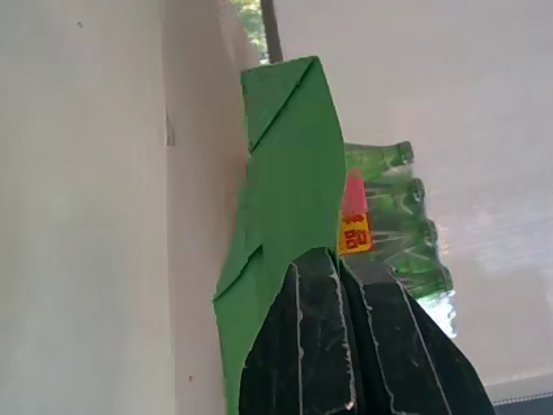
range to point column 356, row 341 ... 7.0 centimeters.
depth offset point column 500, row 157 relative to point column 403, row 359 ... 63.8 centimeters.
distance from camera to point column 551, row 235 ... 66.3 centimeters.
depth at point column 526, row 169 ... 69.3 centimeters.
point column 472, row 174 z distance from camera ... 69.9 centimeters.
